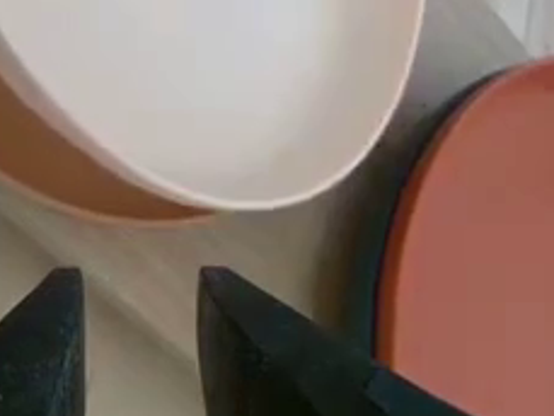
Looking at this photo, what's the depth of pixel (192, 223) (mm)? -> approximately 257 millimetres
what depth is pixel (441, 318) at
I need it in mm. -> approximately 293 millimetres
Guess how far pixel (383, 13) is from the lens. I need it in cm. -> approximately 26.0 centimetres
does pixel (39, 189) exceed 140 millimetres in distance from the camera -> yes
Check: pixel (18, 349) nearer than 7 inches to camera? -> yes
